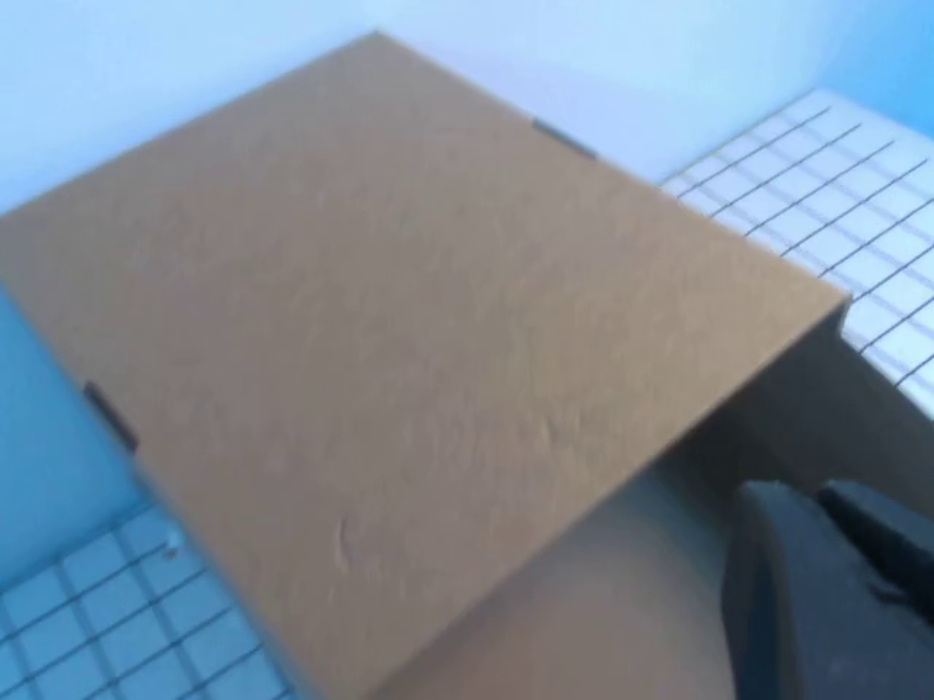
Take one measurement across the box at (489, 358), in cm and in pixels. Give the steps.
True span: about 26.9 cm
Edges: (222, 568), (682, 208)
Span in the image = sqrt((682 - 222)^2 + (568 - 208)^2) = 584 px
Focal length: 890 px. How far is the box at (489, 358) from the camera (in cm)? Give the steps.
Depth = focal length * true span / span in the image = 890 * 26.9 / 584 = 41.0 cm
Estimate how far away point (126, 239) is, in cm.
46.4
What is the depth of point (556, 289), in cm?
41.3
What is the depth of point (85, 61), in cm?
45.5
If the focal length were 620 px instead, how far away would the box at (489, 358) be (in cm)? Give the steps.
Depth = focal length * true span / span in the image = 620 * 26.9 / 584 = 28.6 cm
